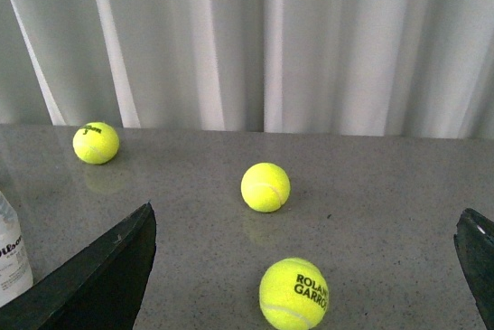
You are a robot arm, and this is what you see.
the ball at x=293, y=285 along-axis offset from fingertips = 144 mm
